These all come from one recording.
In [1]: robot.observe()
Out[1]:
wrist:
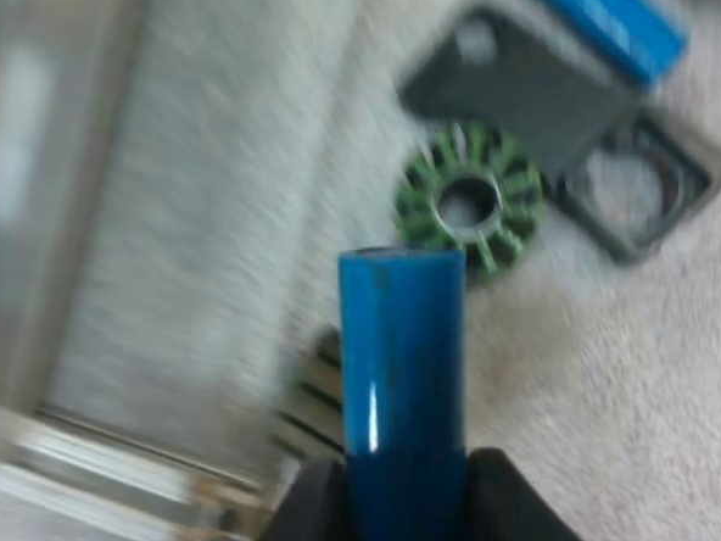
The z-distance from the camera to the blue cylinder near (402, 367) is 7.9 cm.
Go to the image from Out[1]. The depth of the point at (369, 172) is 22.8 cm.
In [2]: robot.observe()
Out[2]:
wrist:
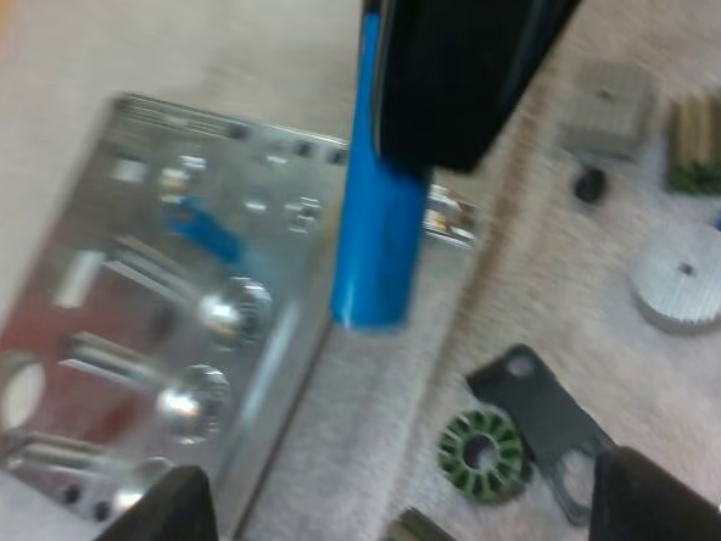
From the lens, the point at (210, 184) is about 42.0 cm away.
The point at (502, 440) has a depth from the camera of 33.8 cm.
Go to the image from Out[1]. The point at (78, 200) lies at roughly 22.9 cm from the camera.
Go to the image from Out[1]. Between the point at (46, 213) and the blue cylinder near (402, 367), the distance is 16.6 cm.
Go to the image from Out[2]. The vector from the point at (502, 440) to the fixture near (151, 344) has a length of 19.1 cm.
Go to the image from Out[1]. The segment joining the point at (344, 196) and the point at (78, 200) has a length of 8.1 cm.
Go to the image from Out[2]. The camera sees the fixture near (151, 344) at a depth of 40.0 cm.
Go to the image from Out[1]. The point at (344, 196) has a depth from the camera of 22.9 cm.
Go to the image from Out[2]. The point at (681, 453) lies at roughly 33.9 cm from the camera.
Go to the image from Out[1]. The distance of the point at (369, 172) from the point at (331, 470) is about 15.4 cm.
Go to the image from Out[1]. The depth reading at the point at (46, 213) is 21.3 cm.
